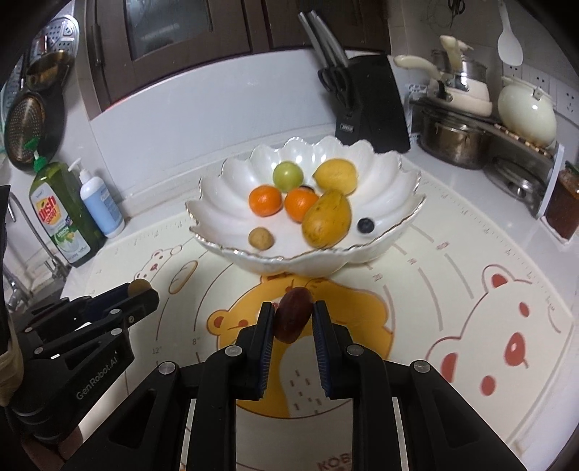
Is the pixel column number of the white scalloped bowl at (384, 195) lower than that of the image's centre column?
Answer: No
Relative to the dark berry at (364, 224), does the dark red date belong to the foreground or the background of the shot?
Answer: The foreground
Would the dark red date need a longer hook than the dark berry to pull it in to the camera?
Answer: No
